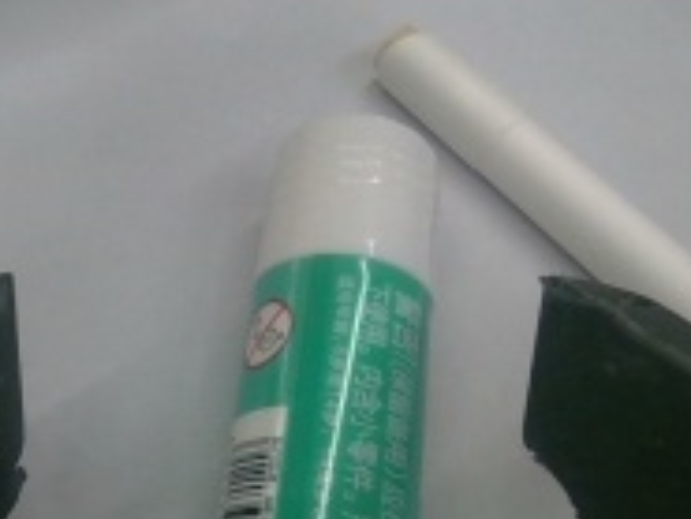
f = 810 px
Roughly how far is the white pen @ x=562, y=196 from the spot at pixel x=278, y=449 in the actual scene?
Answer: ~7.2 centimeters
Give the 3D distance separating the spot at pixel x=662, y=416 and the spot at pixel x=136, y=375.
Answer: Around 7.2 centimeters.
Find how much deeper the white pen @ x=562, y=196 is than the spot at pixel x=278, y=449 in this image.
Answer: 4.7 centimeters farther.
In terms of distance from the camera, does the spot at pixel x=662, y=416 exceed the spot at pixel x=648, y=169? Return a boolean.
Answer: false
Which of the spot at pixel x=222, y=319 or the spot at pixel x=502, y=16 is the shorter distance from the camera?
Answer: Pretty sure it's the spot at pixel x=222, y=319.
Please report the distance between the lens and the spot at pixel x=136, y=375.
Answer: Somewhere near 12.0 centimeters.
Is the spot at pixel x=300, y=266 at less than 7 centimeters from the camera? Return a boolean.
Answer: false
